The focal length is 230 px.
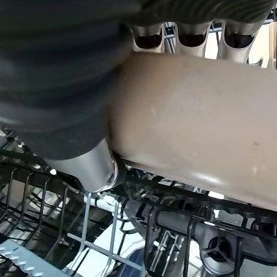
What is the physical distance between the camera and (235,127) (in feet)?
0.290

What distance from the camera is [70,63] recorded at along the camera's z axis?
0.059 meters

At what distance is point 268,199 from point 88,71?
0.090 meters

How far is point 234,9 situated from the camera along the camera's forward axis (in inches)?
3.20

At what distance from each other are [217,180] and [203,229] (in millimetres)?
92

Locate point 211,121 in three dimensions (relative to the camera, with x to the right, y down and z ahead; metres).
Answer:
(0.030, -0.007, 0.091)

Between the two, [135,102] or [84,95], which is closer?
[84,95]

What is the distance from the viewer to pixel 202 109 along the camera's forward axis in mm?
93

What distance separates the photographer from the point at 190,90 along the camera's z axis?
0.095 metres

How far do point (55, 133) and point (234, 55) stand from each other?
102mm

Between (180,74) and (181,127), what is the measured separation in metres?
0.023

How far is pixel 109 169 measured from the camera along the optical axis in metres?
0.107

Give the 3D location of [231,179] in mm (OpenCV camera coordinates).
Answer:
(40, 18, 97)

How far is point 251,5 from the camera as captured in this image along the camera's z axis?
0.261ft

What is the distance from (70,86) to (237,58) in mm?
102

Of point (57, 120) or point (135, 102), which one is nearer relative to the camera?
point (57, 120)

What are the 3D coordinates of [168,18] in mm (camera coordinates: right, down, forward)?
(11, -44, 86)

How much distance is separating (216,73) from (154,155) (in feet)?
0.145

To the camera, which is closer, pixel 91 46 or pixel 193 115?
pixel 91 46

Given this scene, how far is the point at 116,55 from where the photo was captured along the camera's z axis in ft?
0.220

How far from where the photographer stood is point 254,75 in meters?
0.092
